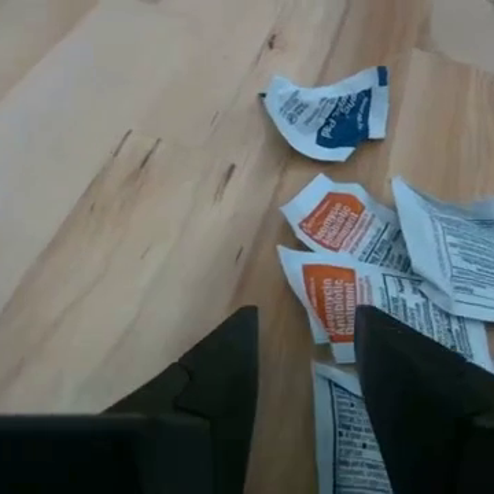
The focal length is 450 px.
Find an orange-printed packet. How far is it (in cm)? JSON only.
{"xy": [343, 225], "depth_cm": 13.6}
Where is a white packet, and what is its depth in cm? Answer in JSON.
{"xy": [328, 117], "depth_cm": 15.7}
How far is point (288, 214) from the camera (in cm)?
13.6
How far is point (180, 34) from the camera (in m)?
0.177
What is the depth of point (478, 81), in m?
0.189
